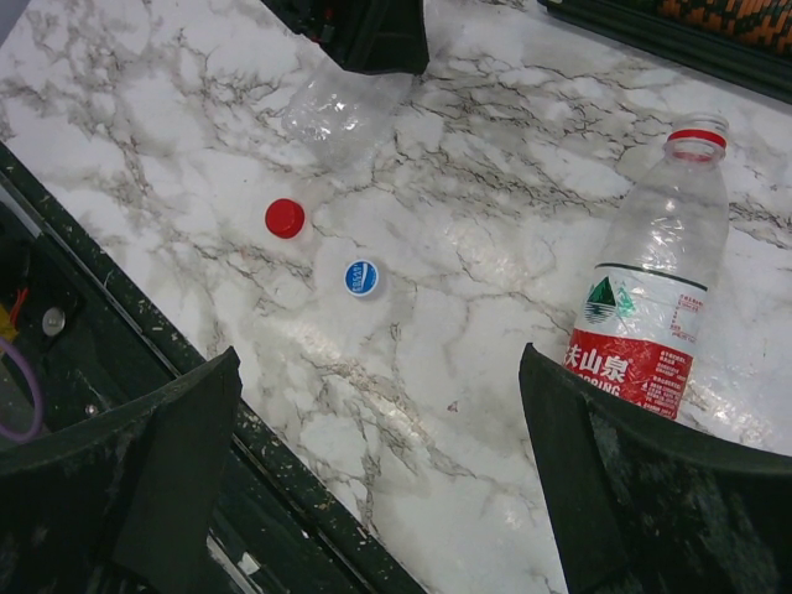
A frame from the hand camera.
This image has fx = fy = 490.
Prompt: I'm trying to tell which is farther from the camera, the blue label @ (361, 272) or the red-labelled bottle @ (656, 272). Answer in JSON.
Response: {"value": "blue label"}

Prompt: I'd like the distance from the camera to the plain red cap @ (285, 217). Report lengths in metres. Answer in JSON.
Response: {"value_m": 0.395}

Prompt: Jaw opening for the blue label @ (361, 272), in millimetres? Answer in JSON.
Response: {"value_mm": 24}

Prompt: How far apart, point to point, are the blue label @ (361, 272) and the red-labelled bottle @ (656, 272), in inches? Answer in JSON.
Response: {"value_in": 7.7}

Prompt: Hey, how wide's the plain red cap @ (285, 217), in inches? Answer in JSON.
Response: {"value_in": 1.2}

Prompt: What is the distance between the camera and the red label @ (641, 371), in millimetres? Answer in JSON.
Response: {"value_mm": 248}

